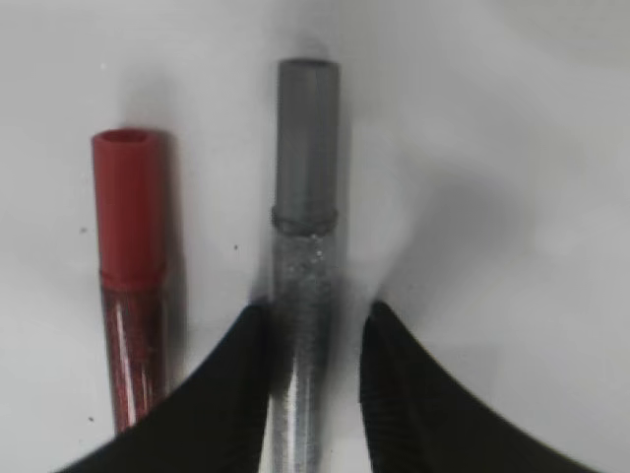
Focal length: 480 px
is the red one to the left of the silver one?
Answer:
yes, the red one is on the left.
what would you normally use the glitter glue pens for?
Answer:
they're used for adding sparkly decoration to crafts and cards.
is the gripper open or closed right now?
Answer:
it's open
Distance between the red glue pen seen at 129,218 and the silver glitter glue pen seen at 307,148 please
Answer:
approx. 0.039 m
